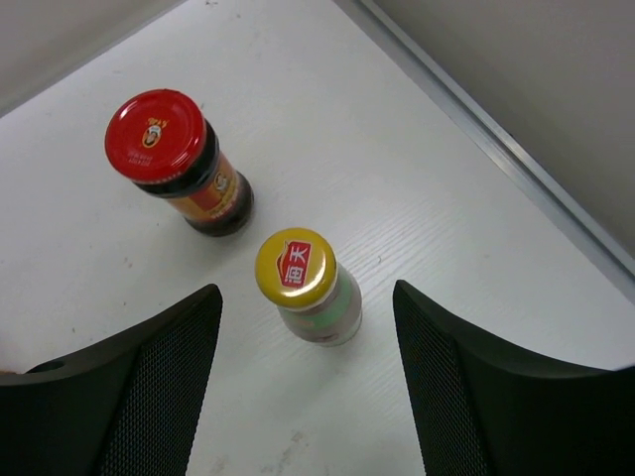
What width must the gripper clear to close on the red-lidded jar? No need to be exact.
6cm
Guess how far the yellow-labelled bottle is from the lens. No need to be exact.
15cm
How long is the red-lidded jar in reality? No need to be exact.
13cm
